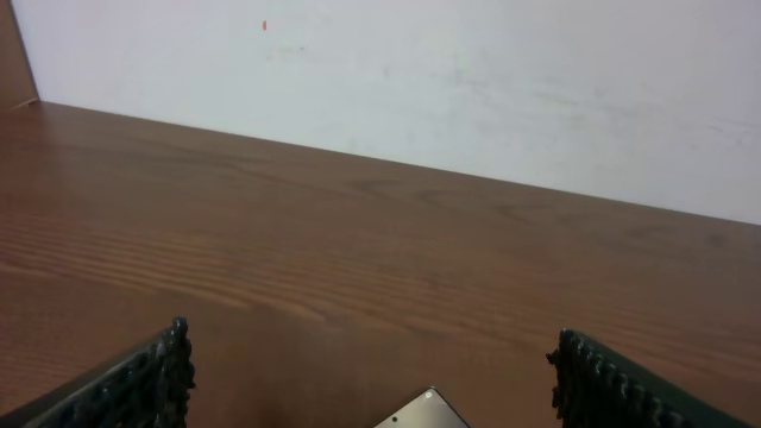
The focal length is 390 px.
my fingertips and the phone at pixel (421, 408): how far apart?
Approximately 7.4 in.
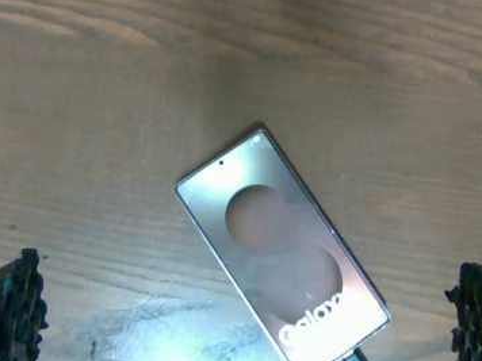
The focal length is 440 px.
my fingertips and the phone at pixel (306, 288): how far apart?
Approximately 8.8 in.
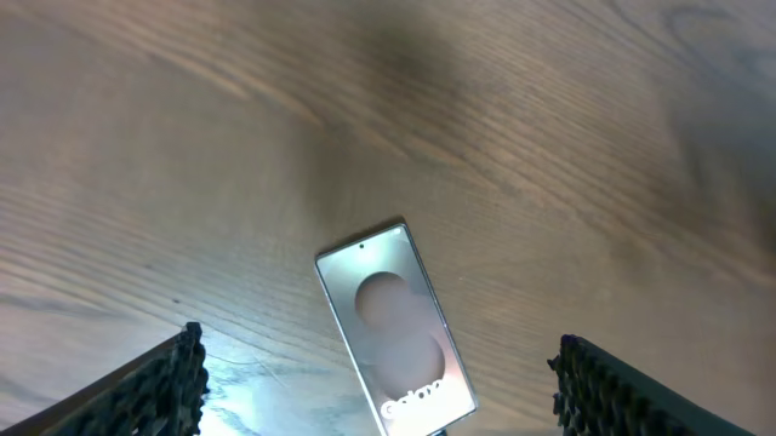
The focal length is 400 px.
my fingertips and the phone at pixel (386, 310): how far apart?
Approximately 8.5 in.
